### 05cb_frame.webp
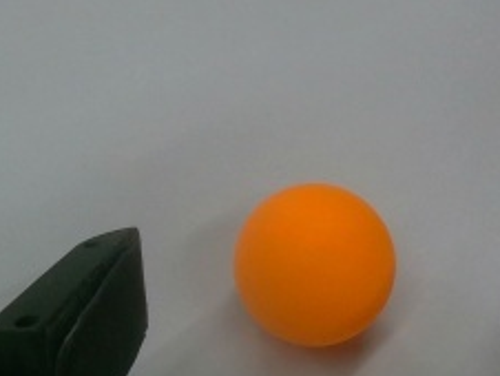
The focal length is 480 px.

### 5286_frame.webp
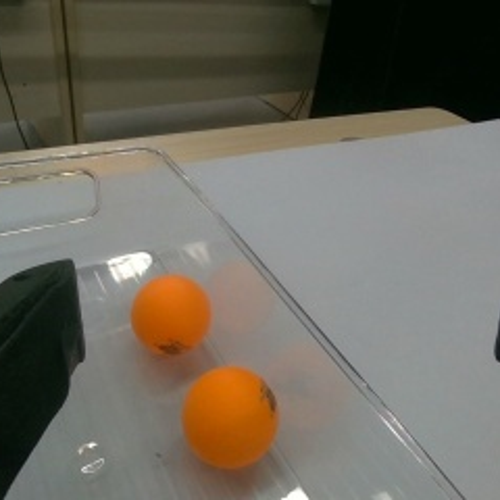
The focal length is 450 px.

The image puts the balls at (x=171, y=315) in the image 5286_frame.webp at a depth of 21.5 cm.
